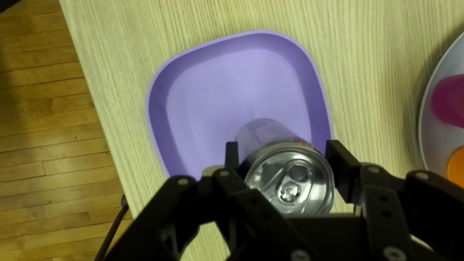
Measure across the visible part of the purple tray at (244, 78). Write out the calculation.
Actual size: about 18.4 cm
Edge pixels: (148, 121), (321, 83)
Apparent size = sqrt((321 - 148)^2 + (121 - 83)^2) = 177 px
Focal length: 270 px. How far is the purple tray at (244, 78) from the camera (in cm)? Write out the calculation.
Depth = focal length * actual size / apparent size = 270 * 18.4 / 177 = 28.1 cm
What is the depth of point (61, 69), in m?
1.008
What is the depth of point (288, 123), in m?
0.308
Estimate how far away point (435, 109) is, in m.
0.304
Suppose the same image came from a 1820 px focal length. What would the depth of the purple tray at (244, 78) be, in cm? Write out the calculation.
Depth = focal length * actual size / apparent size = 1820 * 18.4 / 177 = 189.2 cm
